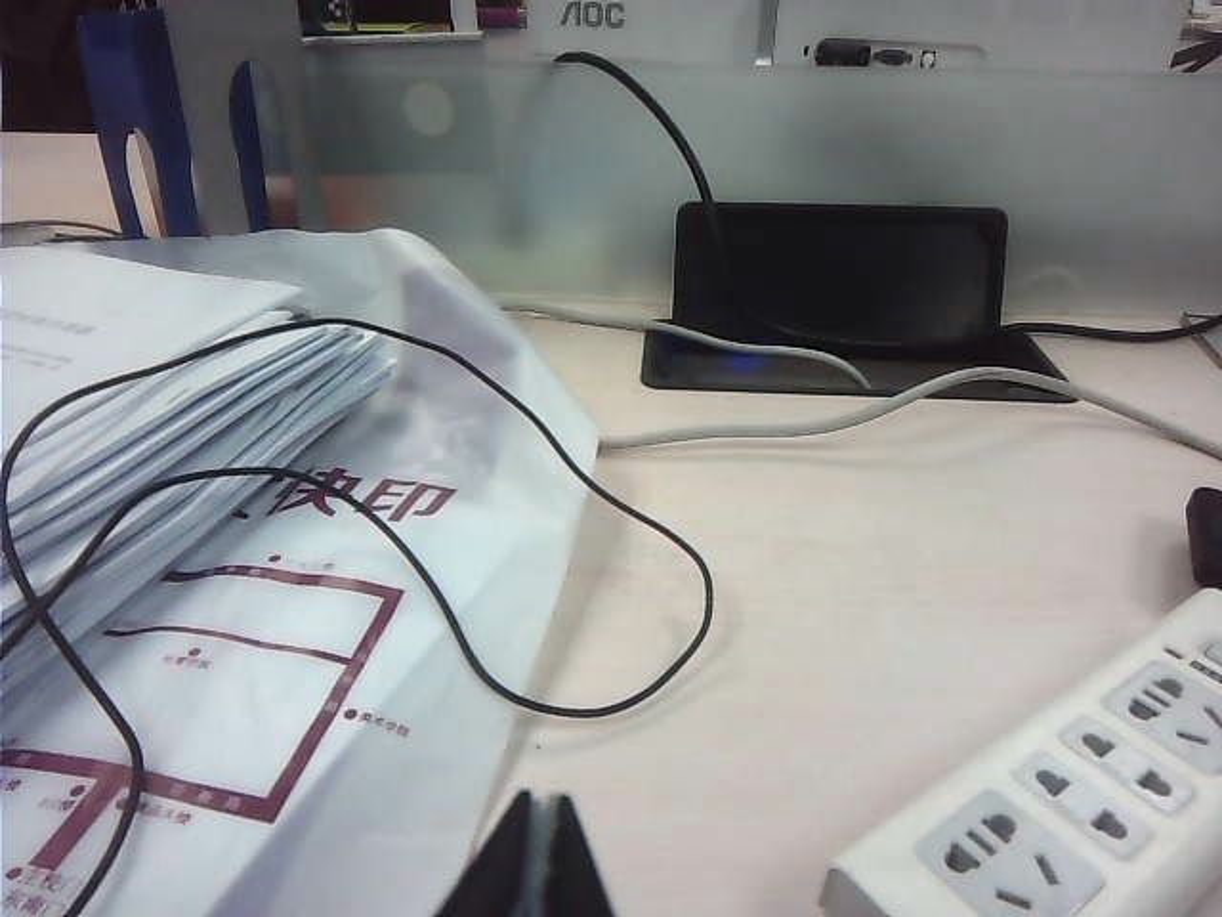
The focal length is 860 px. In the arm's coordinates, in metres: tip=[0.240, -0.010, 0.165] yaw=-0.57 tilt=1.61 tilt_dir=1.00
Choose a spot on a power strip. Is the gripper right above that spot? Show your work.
Power strip: pixel (1070, 791)
Spot straight below the gripper: below the image
Error right in the image: about 0.125 m
Error up in the image: about 0.105 m
Image right, in the arm's axes = (cos(yaw), sin(yaw)) = (cos(-0.57), sin(-0.57)) = (0.842, -0.540)
Image up, in the arm's axes = (-sin(yaw), cos(yaw)) = (0.540, 0.842)
Move = error right * image right + error up * image up = 0.125 * (0.842, -0.540) + 0.105 * (0.540, 0.842) = (0.162, 0.021) m
New position = tip + move = (0.240, -0.010) + (0.162, 0.021) = (0.402, 0.011) m
Length of the move = sqrt(0.162^2 + 0.021^2) = 0.163 m
Lined up (within 0.02 m)? 0.163 >= 0.02, so no
